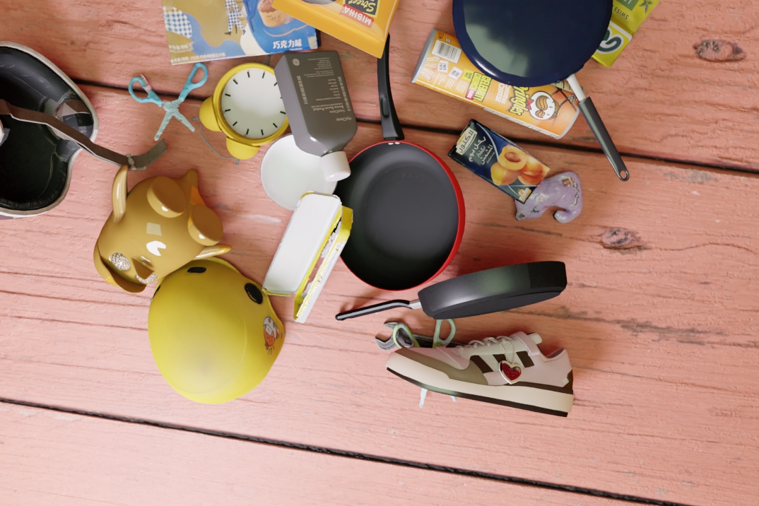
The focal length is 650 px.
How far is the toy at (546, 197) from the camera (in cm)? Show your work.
Opposite edges: (514, 201), (582, 201)
Actual span across the view ≈ 10.0 cm
Span in the image = 582 - 514 = 68 px
Depth = focal length * actual span / span in the image = 650 * 10.0 / 68 = 95.6 cm
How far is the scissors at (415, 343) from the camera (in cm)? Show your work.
Opposite edges: (452, 319), (420, 407)
Actual span across the view ≈ 15.1 cm
Span in the image = sqrt((452 - 420)^2 + (407 - 319)^2) = 94 px
Depth = focal length * actual span / span in the image = 650 * 15.1 / 94 = 104.4 cm
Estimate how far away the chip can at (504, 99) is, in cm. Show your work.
Opposite edges: (421, 54), (578, 116)
Actual span across the view ≈ 22.9 cm
Span in the image = sqrt((578 - 421)^2 + (116 - 54)^2) = 169 px
Depth = focal length * actual span / span in the image = 650 * 22.9 / 169 = 88.1 cm
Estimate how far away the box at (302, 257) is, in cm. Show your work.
Opposite edges: (347, 207), (294, 321)
Actual span across the view ≈ 18.5 cm
Span in the image = sqrt((347 - 294)^2 + (321 - 207)^2) = 126 px
Depth = focal length * actual span / span in the image = 650 * 18.5 / 126 = 95.4 cm
